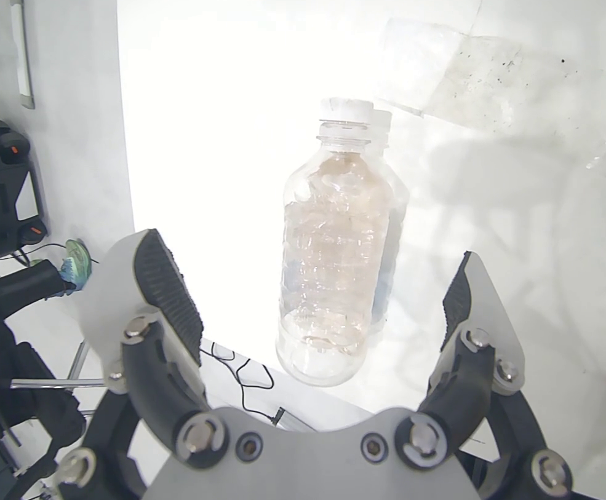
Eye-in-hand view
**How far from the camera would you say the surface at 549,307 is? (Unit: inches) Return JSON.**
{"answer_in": 6.9}

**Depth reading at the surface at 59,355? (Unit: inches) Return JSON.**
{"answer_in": 79.5}

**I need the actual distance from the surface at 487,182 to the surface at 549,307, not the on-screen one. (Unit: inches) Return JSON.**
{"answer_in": 3.5}

